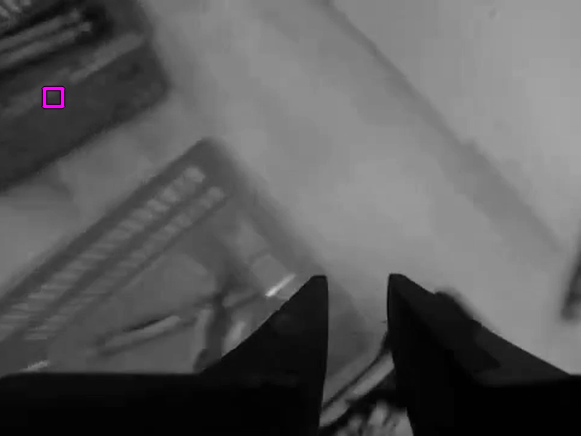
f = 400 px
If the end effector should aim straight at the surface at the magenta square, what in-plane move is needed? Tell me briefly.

Approximately 13.2 cm left and 4.5 cm up.

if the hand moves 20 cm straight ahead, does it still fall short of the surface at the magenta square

Nope.

